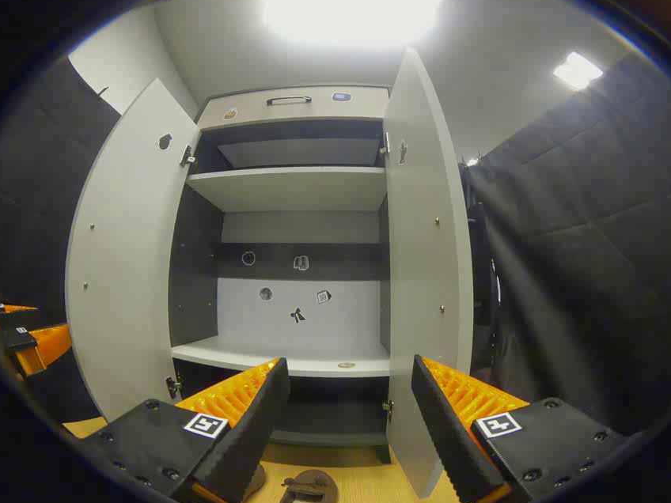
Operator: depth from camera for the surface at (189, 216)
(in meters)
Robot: approx. 0.562 meters
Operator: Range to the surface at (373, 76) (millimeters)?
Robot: approx. 1406 millimeters
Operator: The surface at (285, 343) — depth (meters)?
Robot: approx. 0.696 meters
